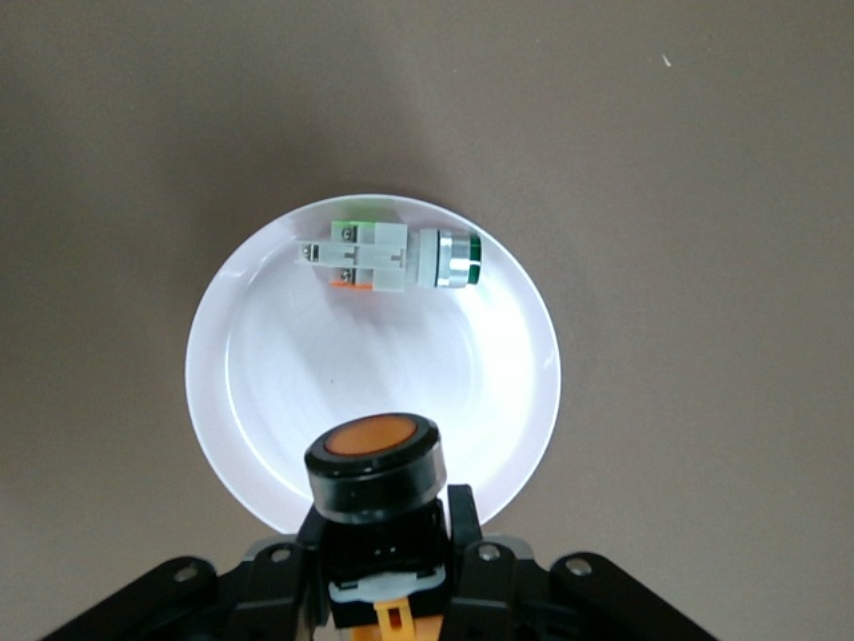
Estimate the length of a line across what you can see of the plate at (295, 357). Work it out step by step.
Physical size ≈ 18.3 cm
Opposite edges: (186, 371), (558, 350)
Apparent size = √((558 − 186)² + (371 − 350)²) = 373 px
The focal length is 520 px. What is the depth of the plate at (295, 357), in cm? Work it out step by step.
Depth = focal length × physical size ÷ apparent size = 520 × 18.3 ÷ 373 = 25.5 cm
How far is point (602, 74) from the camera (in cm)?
24.8
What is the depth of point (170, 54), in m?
0.24
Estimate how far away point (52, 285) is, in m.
0.26
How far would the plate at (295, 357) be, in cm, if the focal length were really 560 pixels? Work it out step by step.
Depth = focal length × physical size ÷ apparent size = 560 × 18.3 ÷ 373 = 27.5 cm
